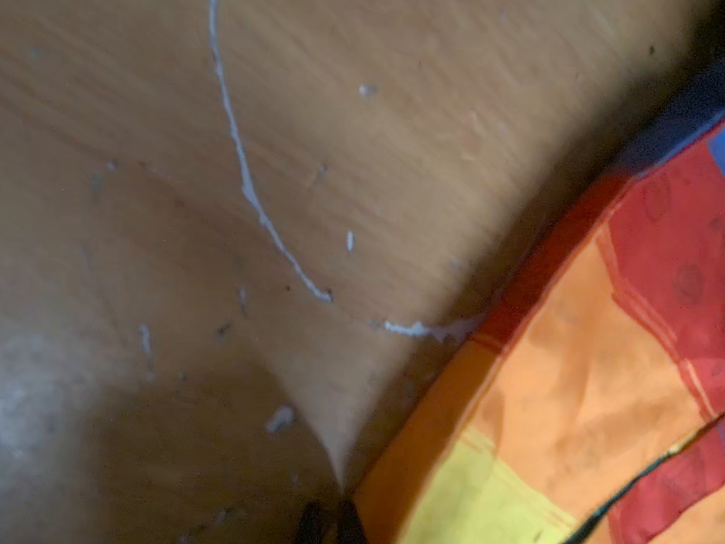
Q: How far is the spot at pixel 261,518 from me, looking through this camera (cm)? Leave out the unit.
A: 8.8
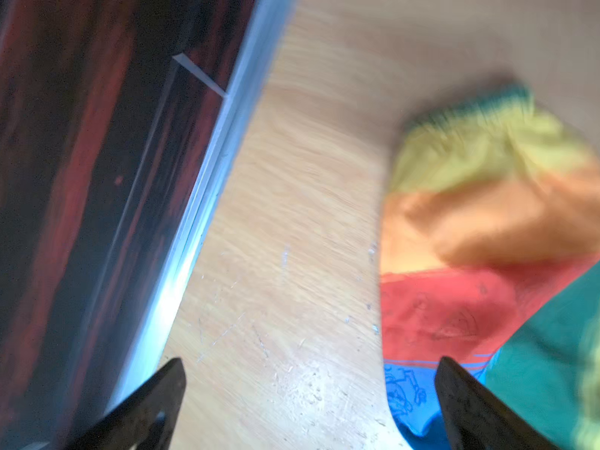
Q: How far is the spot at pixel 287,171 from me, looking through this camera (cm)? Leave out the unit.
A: 24.3
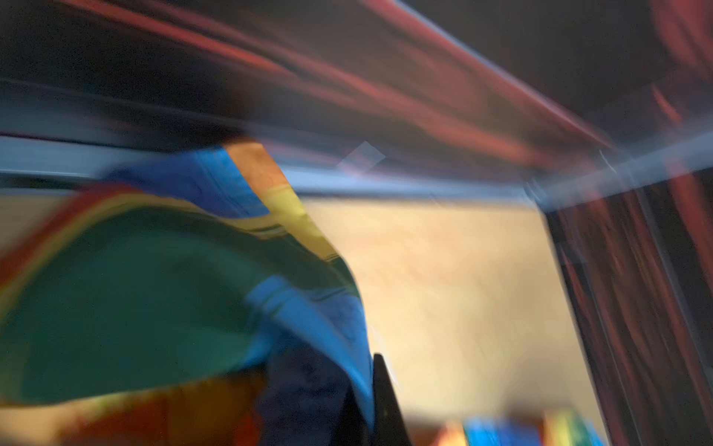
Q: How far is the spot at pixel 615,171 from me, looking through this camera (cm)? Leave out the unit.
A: 46.2
